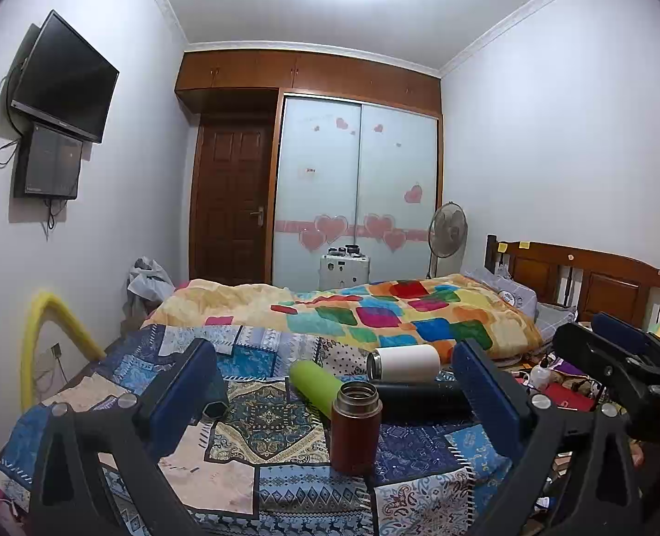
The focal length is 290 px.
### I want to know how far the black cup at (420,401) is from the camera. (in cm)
41.1 centimeters

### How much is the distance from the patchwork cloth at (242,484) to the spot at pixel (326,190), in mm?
2287 millimeters

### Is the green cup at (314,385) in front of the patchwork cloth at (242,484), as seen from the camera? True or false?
false

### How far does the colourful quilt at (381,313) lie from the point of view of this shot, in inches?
42.5 inches

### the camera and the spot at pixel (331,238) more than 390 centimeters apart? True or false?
false

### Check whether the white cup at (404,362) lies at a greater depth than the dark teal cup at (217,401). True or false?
true

